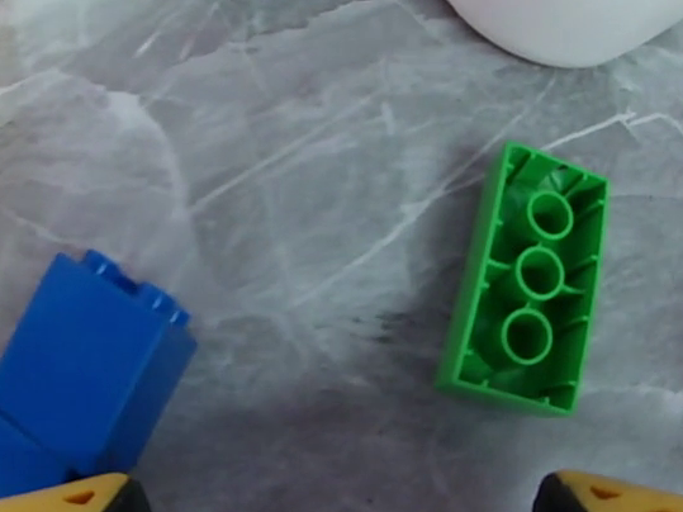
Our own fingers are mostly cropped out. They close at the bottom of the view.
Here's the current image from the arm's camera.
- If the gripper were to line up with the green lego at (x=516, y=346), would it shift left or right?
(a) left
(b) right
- (b)
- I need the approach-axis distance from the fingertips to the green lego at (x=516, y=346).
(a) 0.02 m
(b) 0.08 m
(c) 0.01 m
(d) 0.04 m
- (d)
